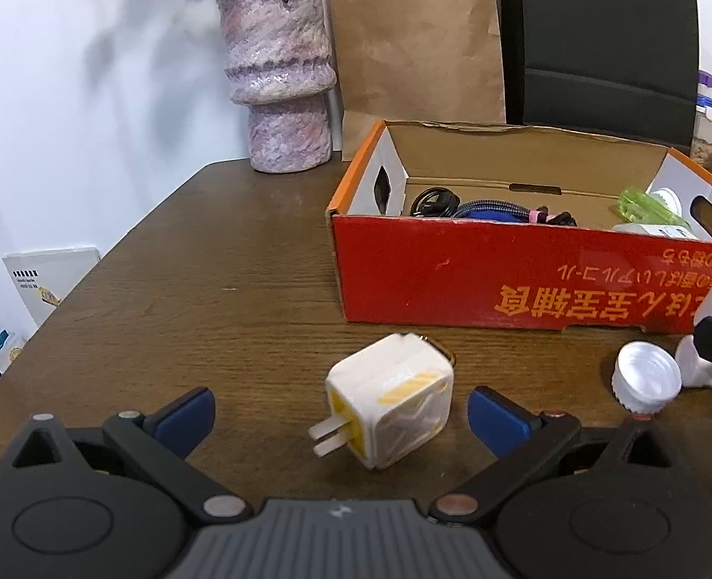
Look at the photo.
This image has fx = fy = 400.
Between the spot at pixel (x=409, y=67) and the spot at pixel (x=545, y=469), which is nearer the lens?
The spot at pixel (x=545, y=469).
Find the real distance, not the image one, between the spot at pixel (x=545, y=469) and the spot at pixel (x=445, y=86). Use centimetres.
45.0 centimeters.
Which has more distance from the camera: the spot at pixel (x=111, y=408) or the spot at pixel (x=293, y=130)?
The spot at pixel (x=293, y=130).
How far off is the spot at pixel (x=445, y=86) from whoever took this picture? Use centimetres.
42.0 centimeters.
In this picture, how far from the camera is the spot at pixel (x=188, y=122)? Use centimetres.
55.3 centimeters.
